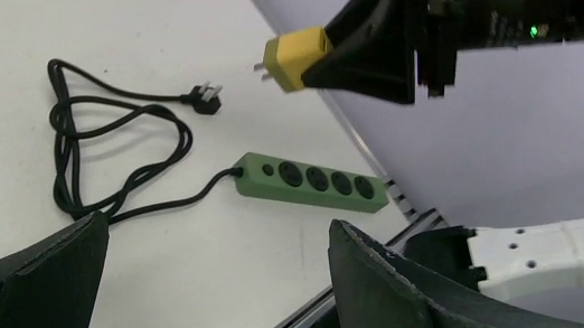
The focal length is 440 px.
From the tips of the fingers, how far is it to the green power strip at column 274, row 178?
386mm in a straight line.
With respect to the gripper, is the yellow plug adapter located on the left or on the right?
Right!
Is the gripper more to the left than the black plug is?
nope
